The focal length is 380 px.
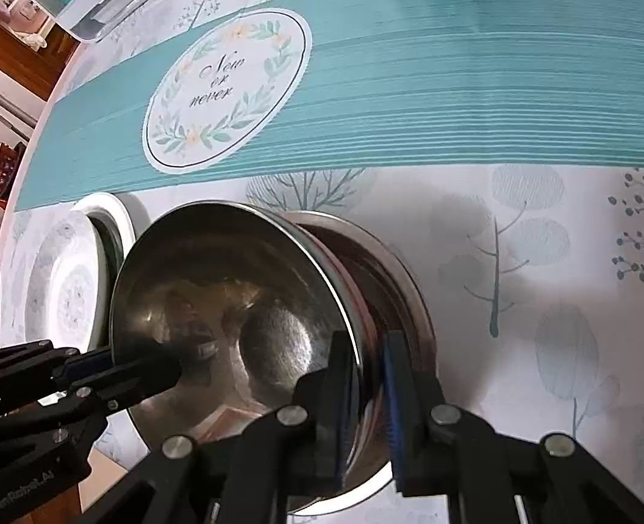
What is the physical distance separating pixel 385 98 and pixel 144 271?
19.4 centimetres

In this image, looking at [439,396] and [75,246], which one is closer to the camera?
[439,396]

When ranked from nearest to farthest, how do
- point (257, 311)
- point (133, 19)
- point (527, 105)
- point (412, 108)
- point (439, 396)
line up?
point (439, 396)
point (257, 311)
point (527, 105)
point (412, 108)
point (133, 19)

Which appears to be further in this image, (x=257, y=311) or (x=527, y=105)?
(x=527, y=105)

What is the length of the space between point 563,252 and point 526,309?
3.9 cm

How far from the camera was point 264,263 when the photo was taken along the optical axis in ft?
0.520

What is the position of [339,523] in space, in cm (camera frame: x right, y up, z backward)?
(0.6, -15.7, -18.5)

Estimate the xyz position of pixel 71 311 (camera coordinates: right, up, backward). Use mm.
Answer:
(-256, -52, -315)

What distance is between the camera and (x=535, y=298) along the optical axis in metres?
0.175

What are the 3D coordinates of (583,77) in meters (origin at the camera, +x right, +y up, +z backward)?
(0.177, 0.127, -0.186)

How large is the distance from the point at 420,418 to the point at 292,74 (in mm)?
289

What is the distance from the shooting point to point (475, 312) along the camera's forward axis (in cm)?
18.7

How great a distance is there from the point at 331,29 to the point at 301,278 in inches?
9.79

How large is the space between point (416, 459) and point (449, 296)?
13.9 cm

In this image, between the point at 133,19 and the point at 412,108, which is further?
the point at 133,19

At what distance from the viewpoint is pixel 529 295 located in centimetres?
17.7

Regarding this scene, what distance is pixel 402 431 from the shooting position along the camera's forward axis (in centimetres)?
7.4

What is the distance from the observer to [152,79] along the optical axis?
38.5 centimetres

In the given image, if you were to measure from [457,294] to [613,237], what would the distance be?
98 mm

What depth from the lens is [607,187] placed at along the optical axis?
0.168 meters

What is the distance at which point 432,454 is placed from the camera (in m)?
0.069

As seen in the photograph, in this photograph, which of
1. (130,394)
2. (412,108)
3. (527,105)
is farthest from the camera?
(412,108)

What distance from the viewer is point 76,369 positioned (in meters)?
0.145
